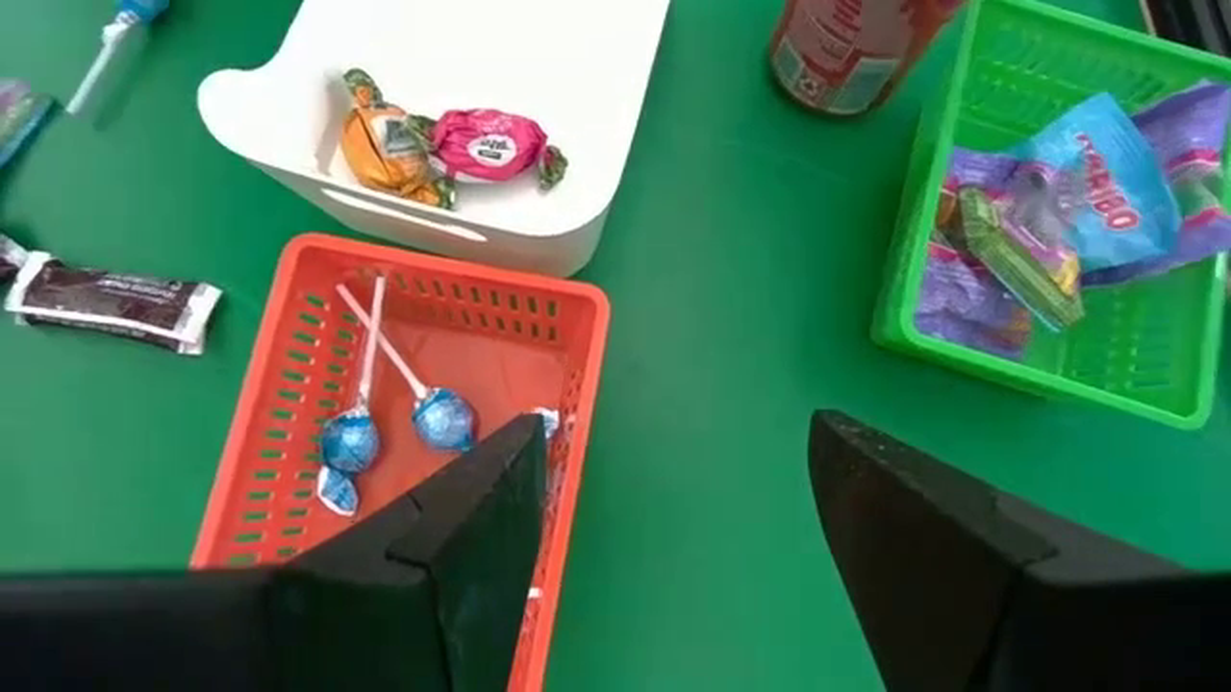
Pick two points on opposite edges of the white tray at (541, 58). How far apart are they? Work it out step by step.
Real size ≈ 13.0 cm
Edge pixels: (218, 138), (629, 138)
Apparent size = 629 - 218 = 411 px
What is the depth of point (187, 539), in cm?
24.6
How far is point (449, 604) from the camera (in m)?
0.062
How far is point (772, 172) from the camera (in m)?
0.291
